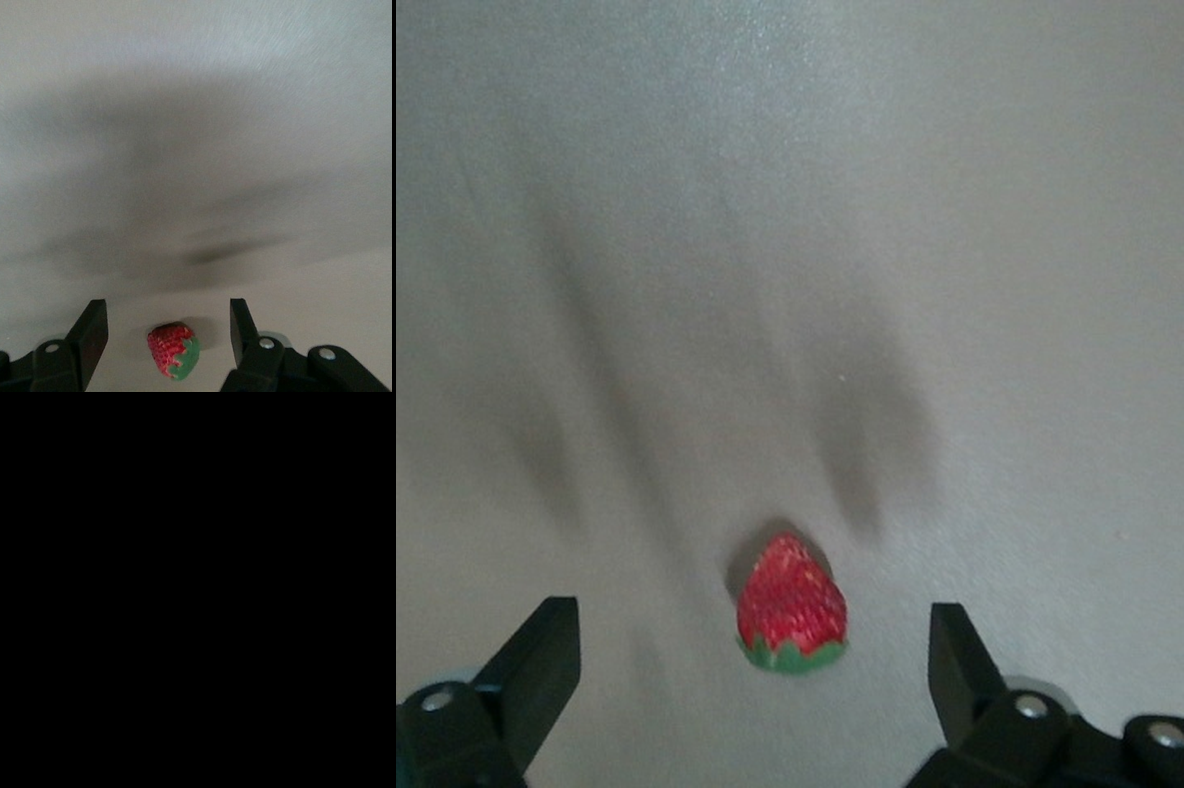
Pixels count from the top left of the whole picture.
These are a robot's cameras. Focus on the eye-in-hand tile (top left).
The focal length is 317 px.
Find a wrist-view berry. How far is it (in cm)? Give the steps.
Location: (173, 351)
Opposite edges: (165, 324), (186, 376)
Apparent span = √((186 - 165)² + (376 - 324)²) = 56 px
Actual span ≈ 3.7 cm
Depth = focal length × actual span / apparent span = 317 × 3.7 / 56 = 20.9 cm
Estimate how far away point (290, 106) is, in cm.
16.8
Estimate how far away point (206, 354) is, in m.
0.233
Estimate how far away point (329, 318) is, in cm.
21.6
